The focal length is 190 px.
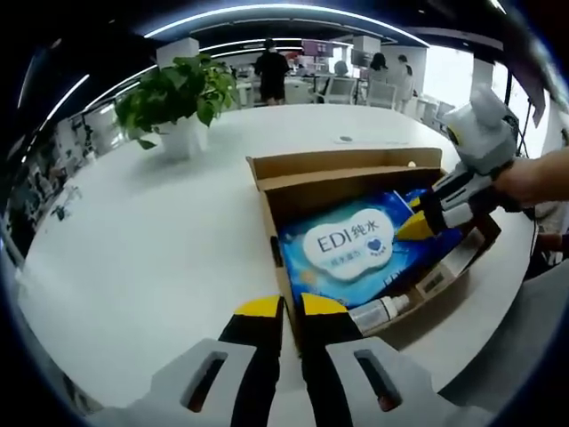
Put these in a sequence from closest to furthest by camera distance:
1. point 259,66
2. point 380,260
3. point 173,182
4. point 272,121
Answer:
point 380,260
point 173,182
point 272,121
point 259,66

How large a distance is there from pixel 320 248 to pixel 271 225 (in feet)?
0.233

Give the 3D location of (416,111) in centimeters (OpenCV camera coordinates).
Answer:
(295.1, -236.9, 323.7)

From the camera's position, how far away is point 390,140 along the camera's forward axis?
54.6 centimetres

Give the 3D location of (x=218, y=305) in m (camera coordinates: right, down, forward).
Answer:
(-0.084, 0.107, 0.184)

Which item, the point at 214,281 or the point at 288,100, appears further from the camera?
the point at 288,100

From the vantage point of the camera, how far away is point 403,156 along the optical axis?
1.085 ft

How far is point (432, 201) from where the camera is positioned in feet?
0.544

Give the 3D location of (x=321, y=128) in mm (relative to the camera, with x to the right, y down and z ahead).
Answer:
(104, -290, 603)

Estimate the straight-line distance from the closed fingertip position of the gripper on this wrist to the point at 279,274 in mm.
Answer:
10

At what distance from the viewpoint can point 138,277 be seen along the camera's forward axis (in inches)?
7.79

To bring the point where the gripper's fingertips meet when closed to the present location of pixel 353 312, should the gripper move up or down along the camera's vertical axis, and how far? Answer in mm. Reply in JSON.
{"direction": "down", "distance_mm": 44}

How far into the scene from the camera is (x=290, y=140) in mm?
514

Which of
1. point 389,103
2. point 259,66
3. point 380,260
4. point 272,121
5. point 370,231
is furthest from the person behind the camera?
point 389,103

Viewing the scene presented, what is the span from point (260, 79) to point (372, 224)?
2834 mm

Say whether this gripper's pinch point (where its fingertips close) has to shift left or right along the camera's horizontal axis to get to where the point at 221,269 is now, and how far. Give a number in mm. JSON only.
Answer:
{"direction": "left", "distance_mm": 87}

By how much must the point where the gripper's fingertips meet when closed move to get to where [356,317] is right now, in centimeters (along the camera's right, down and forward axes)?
(6.2, 4.6, 2.2)

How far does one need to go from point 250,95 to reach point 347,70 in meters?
1.575

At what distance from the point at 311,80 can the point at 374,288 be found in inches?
142.57

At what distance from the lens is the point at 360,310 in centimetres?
15.2

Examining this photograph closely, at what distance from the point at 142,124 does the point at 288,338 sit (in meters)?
0.544

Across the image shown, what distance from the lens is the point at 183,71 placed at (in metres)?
0.278

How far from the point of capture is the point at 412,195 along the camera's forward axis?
0.233 metres

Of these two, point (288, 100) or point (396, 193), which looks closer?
point (396, 193)

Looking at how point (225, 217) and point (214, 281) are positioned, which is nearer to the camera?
point (214, 281)

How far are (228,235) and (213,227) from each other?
0.105 feet

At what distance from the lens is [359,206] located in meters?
0.225
